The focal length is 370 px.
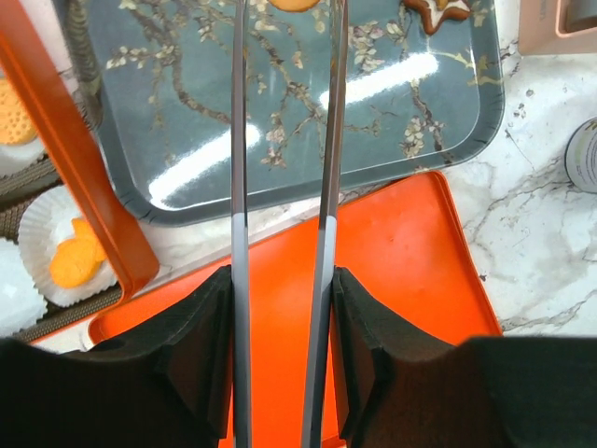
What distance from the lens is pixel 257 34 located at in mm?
273

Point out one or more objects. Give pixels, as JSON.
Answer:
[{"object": "orange cookie", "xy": [294, 3]}]

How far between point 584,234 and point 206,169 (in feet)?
1.07

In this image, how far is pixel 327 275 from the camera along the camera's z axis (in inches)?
4.94

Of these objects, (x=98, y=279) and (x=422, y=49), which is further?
(x=98, y=279)

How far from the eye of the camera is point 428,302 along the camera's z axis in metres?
0.32

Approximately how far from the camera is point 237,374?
0.420 ft

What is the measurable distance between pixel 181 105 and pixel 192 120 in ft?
0.05

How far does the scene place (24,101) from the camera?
228 mm

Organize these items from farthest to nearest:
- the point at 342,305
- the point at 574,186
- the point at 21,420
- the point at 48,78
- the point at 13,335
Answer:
1. the point at 574,186
2. the point at 13,335
3. the point at 48,78
4. the point at 342,305
5. the point at 21,420

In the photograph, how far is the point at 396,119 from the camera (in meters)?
0.29

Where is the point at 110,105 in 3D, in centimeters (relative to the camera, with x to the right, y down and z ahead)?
(-14.8, -9.6, 28.1)

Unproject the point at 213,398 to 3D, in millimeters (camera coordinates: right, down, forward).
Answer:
(-23, 43, 93)

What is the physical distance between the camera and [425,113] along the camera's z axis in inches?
11.33

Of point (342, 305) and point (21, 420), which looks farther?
point (342, 305)

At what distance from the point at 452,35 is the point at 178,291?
302 millimetres

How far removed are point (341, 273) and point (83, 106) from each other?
0.861 ft

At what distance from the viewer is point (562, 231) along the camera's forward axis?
0.31 metres
